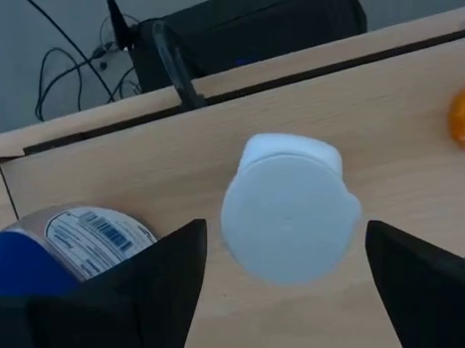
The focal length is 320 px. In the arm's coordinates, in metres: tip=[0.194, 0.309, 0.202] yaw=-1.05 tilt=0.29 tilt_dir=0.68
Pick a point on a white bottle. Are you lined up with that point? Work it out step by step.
White bottle: at (291, 210)
Where the gripper would land: (292, 238)
Offset right in the picture ≈ -0.001 m
Offset up in the picture ≈ 0.012 m
Picture right, in the arm's axes = (cos(yaw), sin(yaw)) = (cos(-1.05), sin(-1.05)) = (0.498, -0.867)
Picture up, in the arm's axes = (-sin(yaw), cos(yaw)) = (0.867, 0.498)
Move = offset right × picture right + offset up × picture up = -0.001 × (0.498, -0.867) + 0.012 × (0.867, 0.498) = (0.010, 0.007) m
Goal = tip + move = (0.194, 0.309) + (0.010, 0.007) = (0.204, 0.316) m
Length of the move = √(0.010² + 0.007²) = 0.012 m
Lined up (within 0.02 m)? 0.012 < 0.02, so yes
